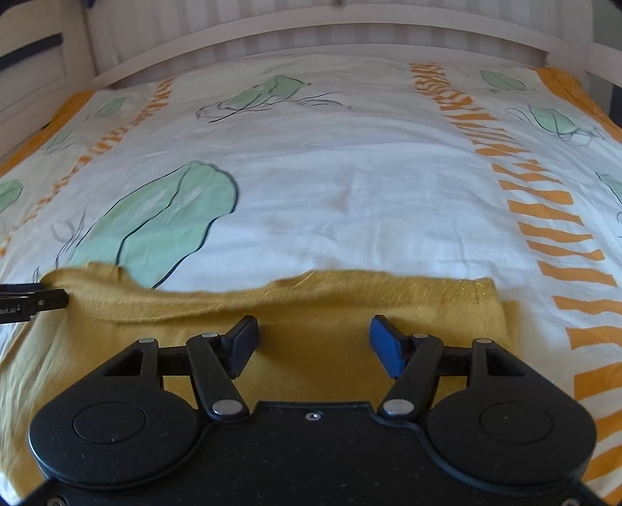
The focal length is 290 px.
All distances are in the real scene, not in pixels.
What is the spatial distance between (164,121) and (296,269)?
64.6 cm

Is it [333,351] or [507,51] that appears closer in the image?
[333,351]

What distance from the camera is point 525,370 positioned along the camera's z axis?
6.3 cm

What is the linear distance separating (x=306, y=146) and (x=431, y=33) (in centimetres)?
74.2

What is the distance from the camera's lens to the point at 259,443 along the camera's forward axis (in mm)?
47

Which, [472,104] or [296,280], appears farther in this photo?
[472,104]

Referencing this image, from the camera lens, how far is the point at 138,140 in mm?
538

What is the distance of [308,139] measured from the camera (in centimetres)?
36.0

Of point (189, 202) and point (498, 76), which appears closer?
point (189, 202)

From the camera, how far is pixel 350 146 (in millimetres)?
327

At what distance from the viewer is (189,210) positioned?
28.4 cm

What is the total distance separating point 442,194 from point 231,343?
216 mm

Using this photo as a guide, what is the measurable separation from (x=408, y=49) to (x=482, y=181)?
0.72 meters

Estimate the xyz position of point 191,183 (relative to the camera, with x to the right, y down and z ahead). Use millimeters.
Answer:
(-155, -89, 334)

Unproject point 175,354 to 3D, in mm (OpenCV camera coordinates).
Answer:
(-47, 34, 86)

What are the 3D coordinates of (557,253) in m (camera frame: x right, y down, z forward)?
(0.198, 0.000, 0.175)

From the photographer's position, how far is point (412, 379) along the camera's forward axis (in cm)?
6.7

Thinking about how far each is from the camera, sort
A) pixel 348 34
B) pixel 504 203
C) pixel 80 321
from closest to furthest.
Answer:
pixel 80 321
pixel 504 203
pixel 348 34

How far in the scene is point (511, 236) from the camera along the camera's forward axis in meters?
0.19

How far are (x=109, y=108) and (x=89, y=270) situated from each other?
88.7 centimetres

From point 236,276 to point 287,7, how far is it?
3.063ft

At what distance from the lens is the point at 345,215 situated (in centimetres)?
23.6

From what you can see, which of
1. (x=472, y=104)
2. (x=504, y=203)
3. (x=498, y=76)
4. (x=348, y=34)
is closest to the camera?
(x=504, y=203)
